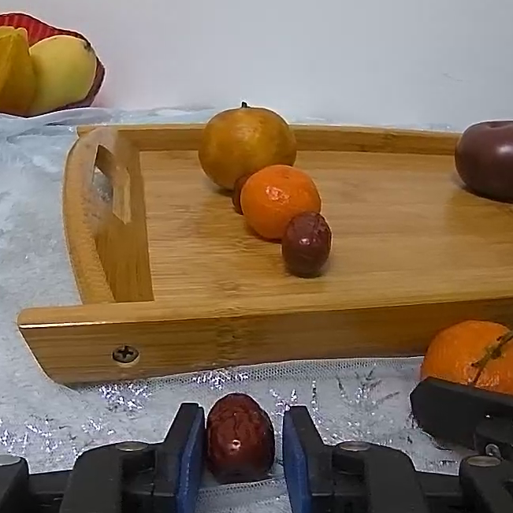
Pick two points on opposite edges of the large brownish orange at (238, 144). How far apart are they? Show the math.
Physical span ~ 5.1 cm
Edge pixels: (199, 161), (287, 125)
Span in pixels = sqrt((287 - 199)**2 + (161 - 125)**2) = 95 px
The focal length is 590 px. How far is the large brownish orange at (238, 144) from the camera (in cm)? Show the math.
Distance from the camera = focal length * physical span / span in pixels = 590 * 5.1 / 95 = 31.7 cm
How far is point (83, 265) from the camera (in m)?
0.194
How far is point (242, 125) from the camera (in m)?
0.298
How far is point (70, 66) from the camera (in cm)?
51.1
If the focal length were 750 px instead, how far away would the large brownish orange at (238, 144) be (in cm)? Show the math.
Distance from the camera = focal length * physical span / span in pixels = 750 * 5.1 / 95 = 40.3 cm
